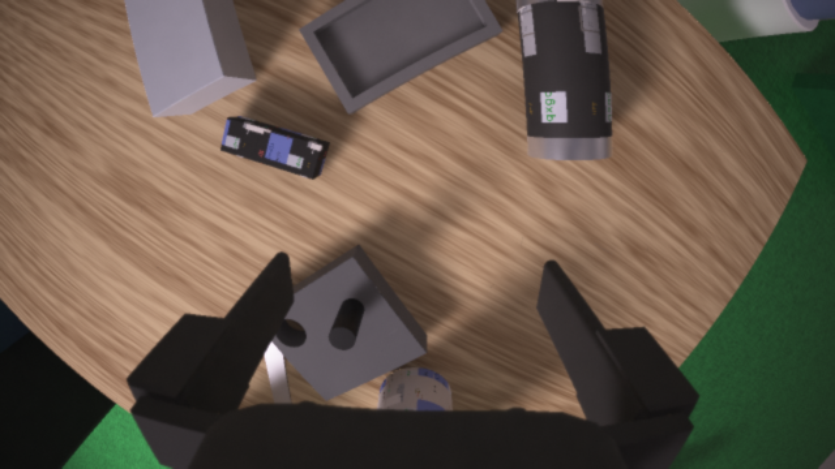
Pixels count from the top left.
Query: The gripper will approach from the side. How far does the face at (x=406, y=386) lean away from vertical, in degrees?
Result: About 0 degrees.
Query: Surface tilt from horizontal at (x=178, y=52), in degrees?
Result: About 0 degrees.
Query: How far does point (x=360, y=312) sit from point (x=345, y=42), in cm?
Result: About 21.5cm.
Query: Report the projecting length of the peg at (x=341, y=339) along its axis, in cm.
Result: About 4.7cm.
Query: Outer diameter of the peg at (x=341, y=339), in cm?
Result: About 2.1cm.
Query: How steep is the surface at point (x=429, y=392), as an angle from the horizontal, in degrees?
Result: About 90 degrees.
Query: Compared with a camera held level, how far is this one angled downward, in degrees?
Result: About 72 degrees.
